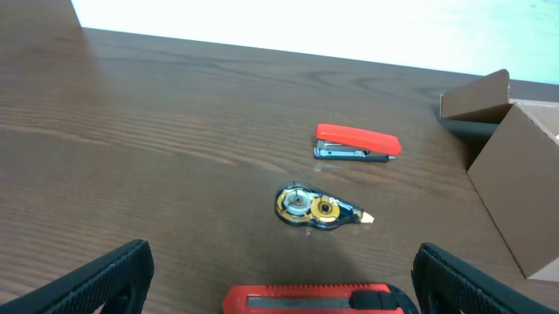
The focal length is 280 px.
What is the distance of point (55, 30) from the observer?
1.878ft

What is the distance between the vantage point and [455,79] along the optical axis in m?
0.536

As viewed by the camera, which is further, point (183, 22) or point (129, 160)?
point (183, 22)

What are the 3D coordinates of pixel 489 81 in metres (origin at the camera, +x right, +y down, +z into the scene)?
(0.235, -0.086, 0.317)

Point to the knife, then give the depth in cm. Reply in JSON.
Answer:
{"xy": [310, 299], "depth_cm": 21.5}

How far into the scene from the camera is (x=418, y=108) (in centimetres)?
44.9

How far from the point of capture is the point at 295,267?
244mm

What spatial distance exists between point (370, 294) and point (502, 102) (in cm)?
24.1

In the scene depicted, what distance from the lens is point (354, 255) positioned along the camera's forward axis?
25.5cm

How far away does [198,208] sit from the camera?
0.285 meters

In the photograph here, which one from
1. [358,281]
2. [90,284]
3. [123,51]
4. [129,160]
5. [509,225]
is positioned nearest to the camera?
[90,284]

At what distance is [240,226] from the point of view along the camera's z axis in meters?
0.272

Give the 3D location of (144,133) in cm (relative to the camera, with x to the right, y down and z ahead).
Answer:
(-17.8, -3.1, 36.5)

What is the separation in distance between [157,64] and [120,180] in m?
0.289

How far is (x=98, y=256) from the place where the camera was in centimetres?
24.1

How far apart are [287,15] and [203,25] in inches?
6.99

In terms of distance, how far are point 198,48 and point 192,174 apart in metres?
0.362
